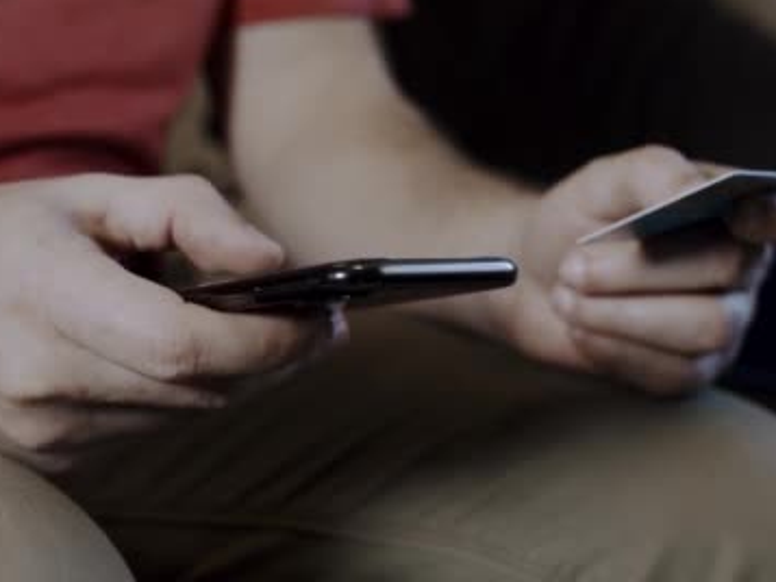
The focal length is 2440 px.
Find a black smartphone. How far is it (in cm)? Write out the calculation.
Position in the image: (353, 283)
Endpoints: (183, 296), (514, 270)
Span in the image = sqrt((514 - 183)^2 + (296 - 270)^2) = 332 px
True span ≈ 12.5 cm
Distance from the camera = focal length * true span / span in the image = 2440 * 12.5 / 332 = 91.9 cm
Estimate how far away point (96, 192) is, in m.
1.00
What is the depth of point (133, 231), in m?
0.99
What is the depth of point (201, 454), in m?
1.17
